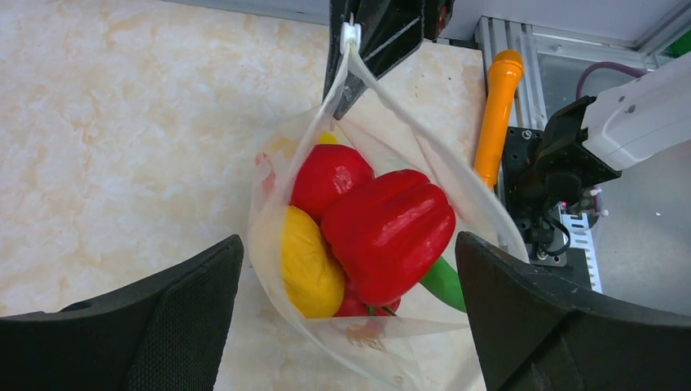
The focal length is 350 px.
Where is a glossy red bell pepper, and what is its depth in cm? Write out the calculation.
Pixel: (389, 220)
Edge pixels: (365, 183), (421, 278)
Span in pixels = √((421 - 365)² + (278 - 183)²) = 110 px
Physical span ≈ 7.3 cm
Depth = focal length × physical span / span in pixels = 350 × 7.3 / 110 = 23.2 cm
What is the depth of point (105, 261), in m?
0.382
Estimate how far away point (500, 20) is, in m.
0.593
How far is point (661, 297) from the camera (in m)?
0.450
